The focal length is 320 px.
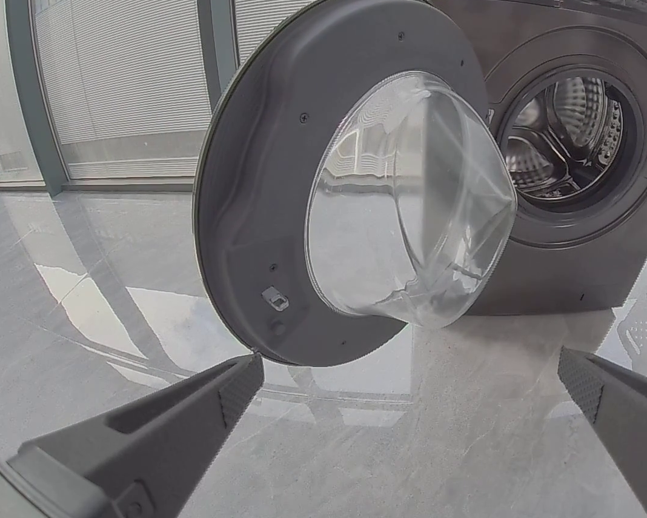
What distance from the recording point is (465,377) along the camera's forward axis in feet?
2.09

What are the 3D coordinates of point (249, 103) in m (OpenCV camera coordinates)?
(-0.056, -0.106, 0.208)

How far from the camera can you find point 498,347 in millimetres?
673

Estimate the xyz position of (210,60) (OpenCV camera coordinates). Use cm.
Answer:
(-47.8, -73.9, 107.8)

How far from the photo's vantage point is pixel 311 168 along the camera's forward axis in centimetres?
24.6

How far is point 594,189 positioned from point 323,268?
0.63 metres

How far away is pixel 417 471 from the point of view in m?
0.52

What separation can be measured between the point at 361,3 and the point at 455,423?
2.259 ft

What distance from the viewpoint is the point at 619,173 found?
44.4 centimetres

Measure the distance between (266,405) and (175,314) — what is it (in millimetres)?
411

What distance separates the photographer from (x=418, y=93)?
0.27 metres

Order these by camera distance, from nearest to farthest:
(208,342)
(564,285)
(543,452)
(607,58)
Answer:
(607,58) → (543,452) → (564,285) → (208,342)

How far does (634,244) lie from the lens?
0.50 meters

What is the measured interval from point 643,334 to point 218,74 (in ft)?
5.45

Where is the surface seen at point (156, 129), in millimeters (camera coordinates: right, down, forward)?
(-856, -597, 1445)

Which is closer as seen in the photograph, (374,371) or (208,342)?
(374,371)

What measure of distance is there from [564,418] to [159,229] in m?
1.49

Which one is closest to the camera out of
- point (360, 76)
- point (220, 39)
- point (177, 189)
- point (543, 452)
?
point (360, 76)

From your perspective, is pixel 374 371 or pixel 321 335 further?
pixel 374 371

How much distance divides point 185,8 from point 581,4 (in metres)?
1.41

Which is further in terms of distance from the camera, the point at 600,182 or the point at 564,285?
the point at 564,285

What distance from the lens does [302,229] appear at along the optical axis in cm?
26.9

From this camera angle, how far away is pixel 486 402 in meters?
0.58
